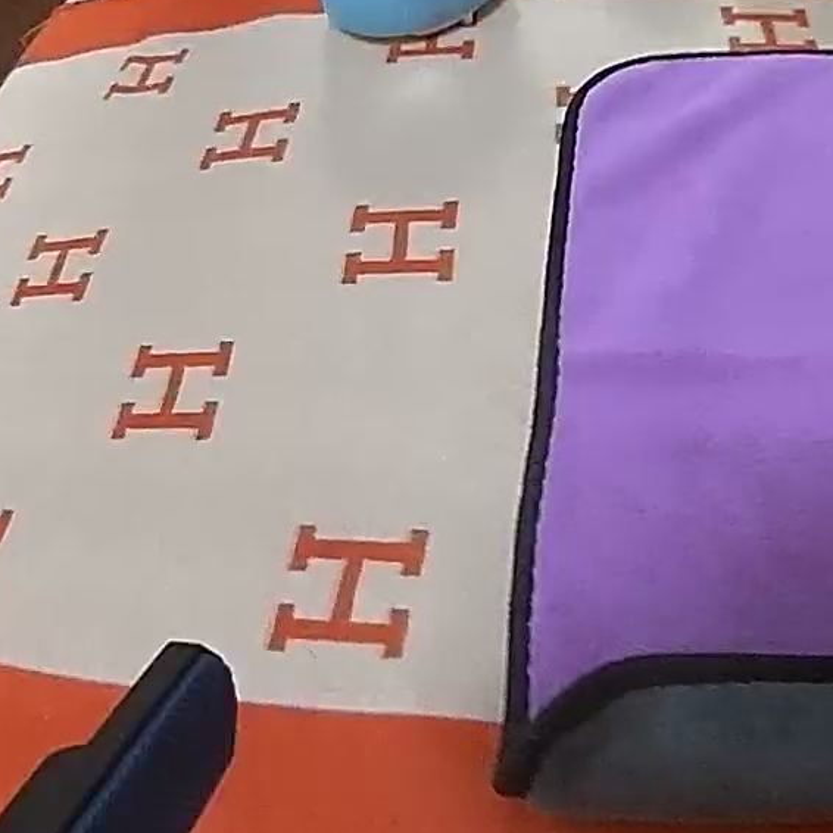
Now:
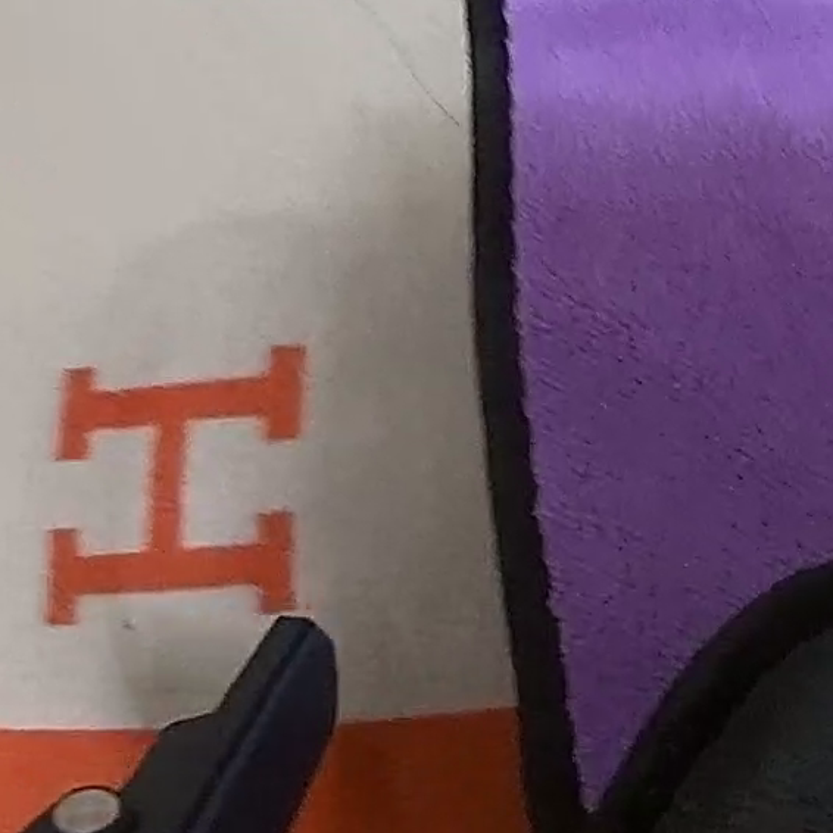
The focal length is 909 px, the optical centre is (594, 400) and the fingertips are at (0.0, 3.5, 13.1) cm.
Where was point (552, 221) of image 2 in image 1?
[562, 481]
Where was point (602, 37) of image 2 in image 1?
[607, 379]
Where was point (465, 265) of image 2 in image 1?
[517, 499]
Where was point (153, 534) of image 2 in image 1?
[334, 613]
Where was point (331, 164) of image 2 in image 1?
[454, 436]
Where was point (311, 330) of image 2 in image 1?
[433, 523]
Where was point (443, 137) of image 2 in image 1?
[516, 429]
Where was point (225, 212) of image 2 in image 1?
[396, 455]
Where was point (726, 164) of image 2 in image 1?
[664, 456]
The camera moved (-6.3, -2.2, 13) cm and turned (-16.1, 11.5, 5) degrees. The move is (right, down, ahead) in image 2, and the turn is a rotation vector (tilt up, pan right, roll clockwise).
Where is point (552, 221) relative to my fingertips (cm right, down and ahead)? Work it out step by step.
Same point in image 1: (562, 481)
Lens distortion: small
With the camera's turn undone = (562, 481) rotated by (16.1, -11.5, -5) degrees = (369, 232)
Shift in x = 369 - 552 = -183 px
Pixels from centre = 369 - 594 = -225 px
Depth = (focal length * move right - pixels from centre * move ahead) / shift = (909 * (-6.3) - (-225) * 13) / (-183) = (-5726.7 - (-2925)) / (-183) = -2801.7 / (-183) = 15.3 cm
Right of the camera = (x - centre x) * depth / focal length = (552 - 594) * 15.3 / 909 = -0.7 cm
Down from the camera = (y - centre y) * depth / focal length = (221 - 400) * 15.3 / 909 = -3.0 cm
From the fingertips = (right, down, depth) - fingertips = (-0.7, -3.0, 15.3) - (0.0, 3.5, 13.1) = (-0.7, -6.5, 2.2) cm
Between the fingers? no
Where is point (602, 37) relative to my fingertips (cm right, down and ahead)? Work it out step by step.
Same point in image 1: (607, 379)
Lens distortion: large, but it mostly cancels out here
With the camera's turn undone = (607, 379) rotated by (16.1, -11.5, -5) degrees = (404, 119)
Shift in x = 404 - 602 = -198 px
Pixels from centre = 404 - 594 = -190 px
Depth = (focal length * move right - pixels from centre * move ahead) / shift = (909 * (-6.3) - (-190) * 13) / (-198) = (-5726.7 - (-2470)) / (-198) = -3256.7 / (-198) = 16.4 cm
Right of the camera: about 0.2 cm
Down from the camera: about -7.0 cm
From the fingertips = (right, down, depth) - fingertips = (0.2, -7.0, 16.4) - (0.0, 3.5, 13.1) = (0.2, -10.5, 3.3) cm
Between the fingers? no
